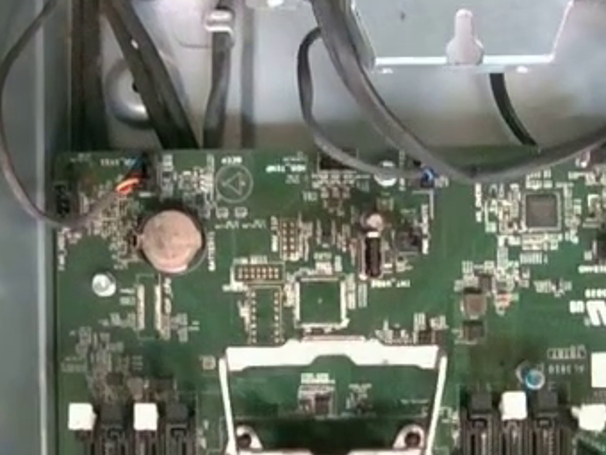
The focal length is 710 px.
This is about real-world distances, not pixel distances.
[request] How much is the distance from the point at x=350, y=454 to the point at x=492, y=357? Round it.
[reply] approximately 6 cm
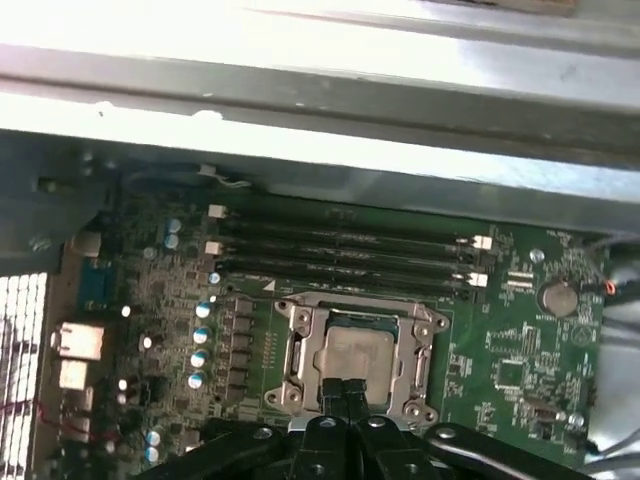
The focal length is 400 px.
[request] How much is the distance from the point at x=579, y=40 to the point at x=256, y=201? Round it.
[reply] approximately 23 cm
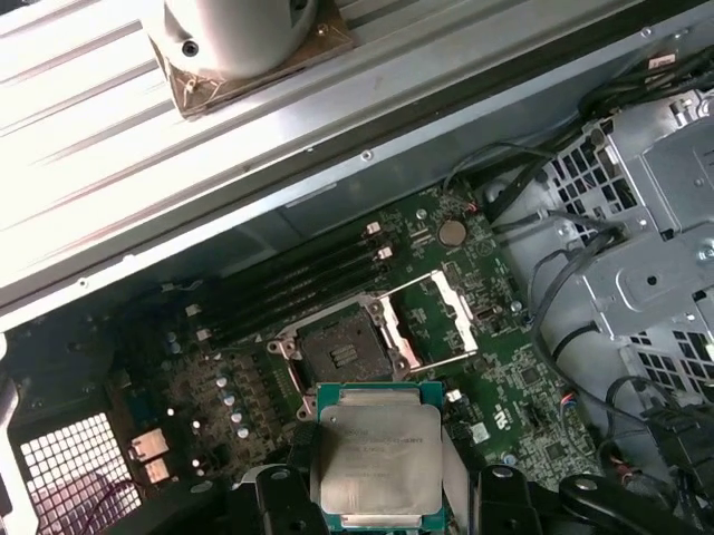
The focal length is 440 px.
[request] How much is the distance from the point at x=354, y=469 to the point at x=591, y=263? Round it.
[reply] approximately 19 cm
